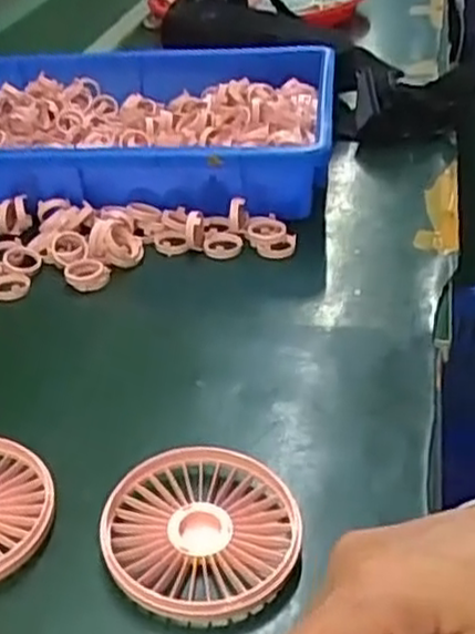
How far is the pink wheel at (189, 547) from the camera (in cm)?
35.7
